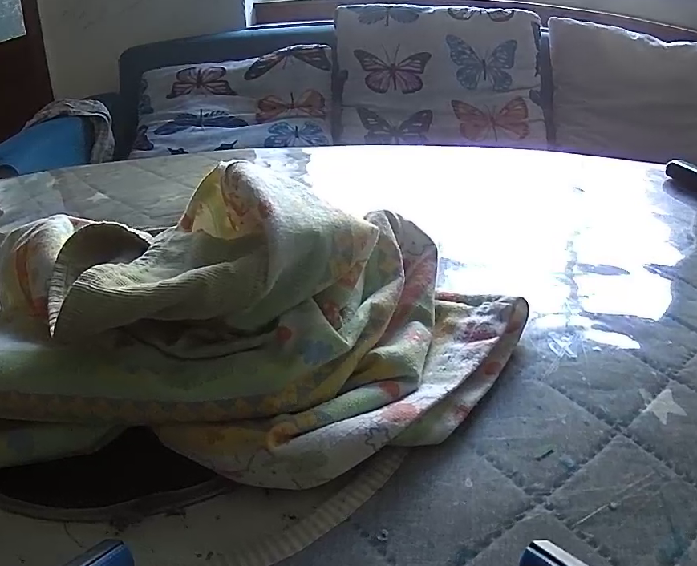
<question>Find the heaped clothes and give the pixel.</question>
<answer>(230, 337)</answer>
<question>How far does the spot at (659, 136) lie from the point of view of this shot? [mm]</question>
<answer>1586</answer>
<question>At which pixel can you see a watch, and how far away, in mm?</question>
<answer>not found</answer>
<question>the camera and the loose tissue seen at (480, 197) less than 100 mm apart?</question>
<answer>loose tissue not visible</answer>
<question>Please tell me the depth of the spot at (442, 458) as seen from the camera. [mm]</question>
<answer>211</answer>
